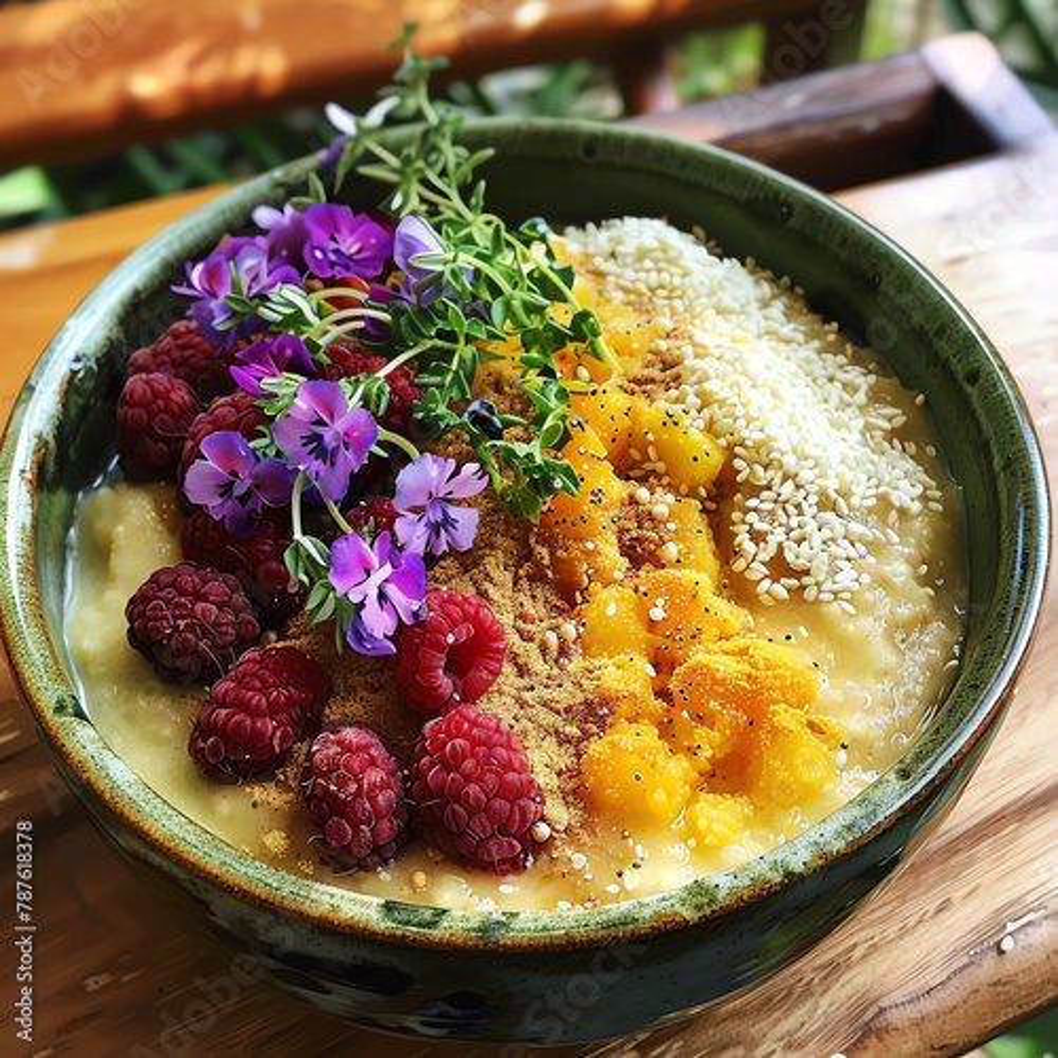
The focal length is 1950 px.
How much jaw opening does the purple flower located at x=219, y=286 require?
0.6 inches

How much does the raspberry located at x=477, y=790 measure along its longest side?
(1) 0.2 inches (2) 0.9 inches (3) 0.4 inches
(2)

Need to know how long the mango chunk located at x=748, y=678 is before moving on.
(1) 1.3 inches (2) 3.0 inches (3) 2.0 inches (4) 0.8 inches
(4)

